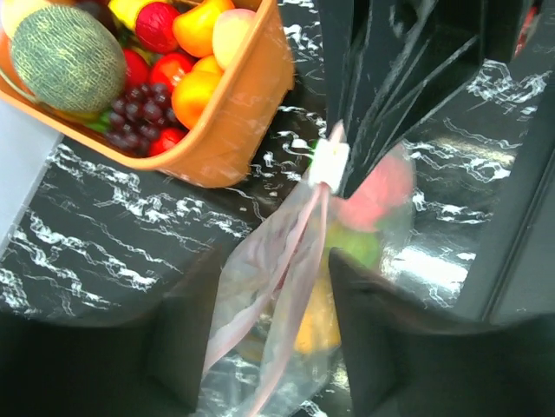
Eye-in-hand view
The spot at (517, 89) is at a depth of 40.6 cm.
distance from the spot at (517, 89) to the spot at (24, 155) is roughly 76.5 cm
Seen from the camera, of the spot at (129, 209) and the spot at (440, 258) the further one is the spot at (129, 209).
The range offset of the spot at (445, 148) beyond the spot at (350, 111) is 28.8 cm.
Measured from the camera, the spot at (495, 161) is 39.6 cm away.
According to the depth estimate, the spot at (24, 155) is 59.3 cm from the camera.
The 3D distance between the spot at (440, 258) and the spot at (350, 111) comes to 32.3 cm.
